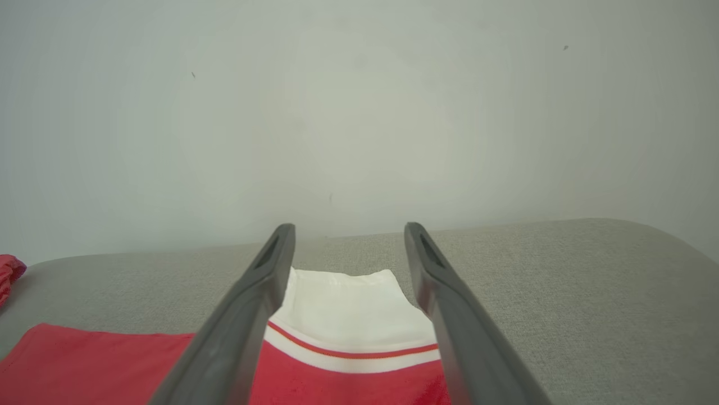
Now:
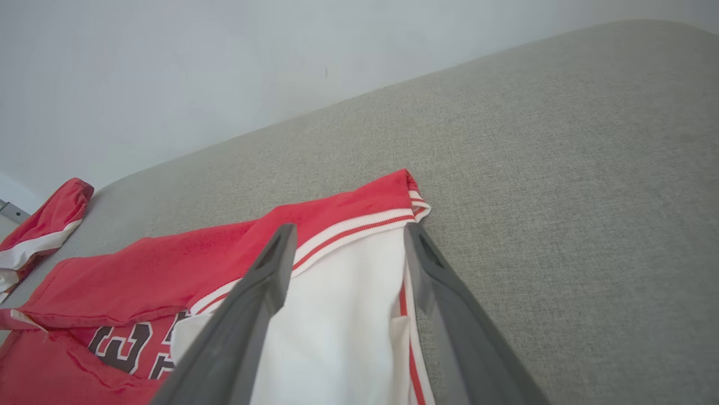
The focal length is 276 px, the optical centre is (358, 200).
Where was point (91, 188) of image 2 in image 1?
[24, 267]
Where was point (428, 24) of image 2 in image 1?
[439, 180]
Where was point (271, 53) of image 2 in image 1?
[282, 169]
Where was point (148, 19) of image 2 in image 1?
[165, 109]
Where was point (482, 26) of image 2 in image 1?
[487, 192]
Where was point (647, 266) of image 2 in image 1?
out of view
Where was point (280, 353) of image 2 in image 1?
out of view
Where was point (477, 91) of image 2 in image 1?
[508, 286]
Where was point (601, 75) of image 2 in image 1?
[634, 300]
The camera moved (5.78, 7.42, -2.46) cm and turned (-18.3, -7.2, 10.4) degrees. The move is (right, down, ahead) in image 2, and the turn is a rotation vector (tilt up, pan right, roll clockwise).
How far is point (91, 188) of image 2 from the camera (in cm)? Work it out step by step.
Same point in image 1: (24, 267)
Lens distortion: too large to triangulate
Estimated depth ≈ 49.5 cm
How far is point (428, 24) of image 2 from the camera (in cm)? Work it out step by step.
Same point in image 1: (439, 180)
Lens distortion: small
Without the rotation = (439, 180) rotated by (18.3, 7.2, -10.4) degrees = (473, 62)
Parallax in x = 473 − 428 = 45 px
Pixels from centre = 473 − 358 = 115 px
Depth = (focal length × move right − pixels from centre × move ahead) / parallax = (276 × 5.78 − 115 × (-2.46)) / 45 = (1595.28 − (-282.9)) / 45 = 1878.18 / 45 = 41.7 cm
